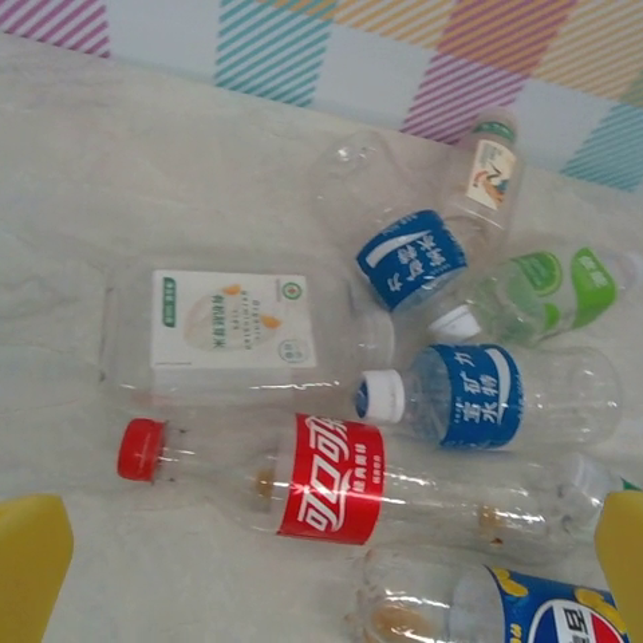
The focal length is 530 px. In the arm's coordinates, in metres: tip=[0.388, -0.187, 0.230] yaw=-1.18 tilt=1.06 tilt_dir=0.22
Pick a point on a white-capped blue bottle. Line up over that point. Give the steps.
White-capped blue bottle: at (484, 398)
Spot straight below the gripper: (213, 616)
Error right in the picture ≈ 0.129 m
Error up in the picture ≈ 0.103 m
Picture right, in the arm's axes = (cos(yaw), sin(yaw)) = (cos(-1.18), sin(-1.18)) = (0.381, -0.925)
Picture up, in the arm's axes = (-sin(yaw), cos(yaw)) = (0.925, 0.381)
Move = error right * picture right + error up * picture up = 0.129 * (0.381, -0.925) + 0.103 * (0.925, 0.381) = (0.144, -0.080) m
Goal = tip + move = (0.388, -0.187) + (0.144, -0.080) = (0.532, -0.267) m
Length of the move = sqrt(0.144^2 + (-0.080)^2) = 0.165 m
Already lined up (within 0.02 m)? 0.165 >= 0.02, so no
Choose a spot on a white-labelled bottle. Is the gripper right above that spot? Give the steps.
White-labelled bottle: at (236, 322)
Spot straight below the gripper: (213, 616)
Error right in the picture ≈ -0.008 m (measured in the arm's xy plane; from this camera angle, the point appears right of the landing spot)
Error up in the picture ≈ 0.138 m
Picture right, in the arm's axes = (cos(yaw), sin(yaw)) = (cos(-1.18), sin(-1.18)) = (0.381, -0.925)
Picture up, in the arm's axes = (-sin(yaw), cos(yaw)) = (0.925, 0.381)
Move = error right * picture right + error up * picture up = -0.008 * (0.381, -0.925) + 0.138 * (0.925, 0.381) = (0.125, 0.060) m
Goal = tip + move = (0.388, -0.187) + (0.125, 0.060) = (0.513, -0.127) m
Length of the move = sqrt(0.125^2 + 0.060^2) = 0.139 m
Lined up (within 0.02 m)? 0.139 >= 0.02, so no
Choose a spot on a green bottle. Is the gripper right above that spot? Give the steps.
Green bottle: at (551, 286)
Spot straight below the gripper: (213, 616)
Error right in the picture ≈ 0.198 m
Error up in the picture ≈ 0.194 m
Picture right, in the arm's axes = (cos(yaw), sin(yaw)) = (cos(-1.18), sin(-1.18)) = (0.381, -0.925)
Picture up, in the arm's axes = (-sin(yaw), cos(yaw)) = (0.925, 0.381)
Move = error right * picture right + error up * picture up = 0.198 * (0.381, -0.925) + 0.194 * (0.925, 0.381) = (0.255, -0.109) m
Goal = tip + move = (0.388, -0.187) + (0.255, -0.109) = (0.643, -0.296) m
Length of the move = sqrt(0.255^2 + (-0.109)^2) = 0.277 m
Lined up (within 0.02 m)? 0.277 >= 0.02, so no
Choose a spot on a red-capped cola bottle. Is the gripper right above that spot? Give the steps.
Red-capped cola bottle: at (330, 496)
Spot straight below the gripper: (213, 616)
Error right in the picture ≈ 0.043 m
Error up in the picture ≈ 0.046 m
Picture right, in the arm's axes = (cos(yaw), sin(yaw)) = (cos(-1.18), sin(-1.18)) = (0.381, -0.925)
Picture up, in the arm's axes = (-sin(yaw), cos(yaw)) = (0.925, 0.381)
Move = error right * picture right + error up * picture up = 0.043 * (0.381, -0.925) + 0.046 * (0.925, 0.381) = (0.059, -0.022) m
Goal = tip + move = (0.388, -0.187) + (0.059, -0.022) = (0.447, -0.209) m
Length of the move = sqrt(0.059^2 + (-0.022)^2) = 0.063 m
Lined up (within 0.02 m)? 0.063 >= 0.02, so no
